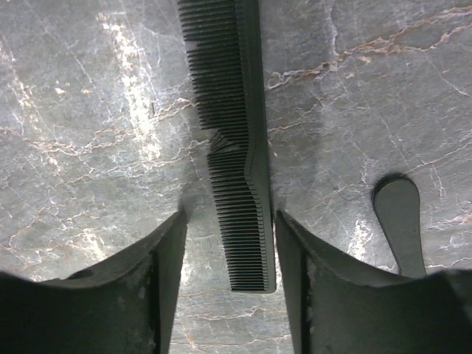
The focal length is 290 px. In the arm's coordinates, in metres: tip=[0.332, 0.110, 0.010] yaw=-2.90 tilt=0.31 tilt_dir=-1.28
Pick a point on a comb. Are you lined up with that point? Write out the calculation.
Comb: pixel (220, 29)
Spot straight below the gripper: (230, 216)
Error right in the picture ≈ -0.003 m
Error up in the picture ≈ 0.087 m
Picture right, in the arm's axes = (cos(yaw), sin(yaw)) = (cos(-2.90), sin(-2.90)) = (-0.971, -0.239)
Picture up, in the arm's axes = (-sin(yaw), cos(yaw)) = (0.239, -0.971)
Move = error right · picture right + error up · picture up = -0.003 · (-0.971, -0.239) + 0.087 · (0.239, -0.971) = (0.024, -0.084) m
New position = tip + move = (0.332, 0.110) + (0.024, -0.084) = (0.356, 0.026) m
Length of the move = √(0.024² + (-0.084)²) = 0.087 m
Lined up (within 0.02 m)? 0.087 ≥ 0.02, so no
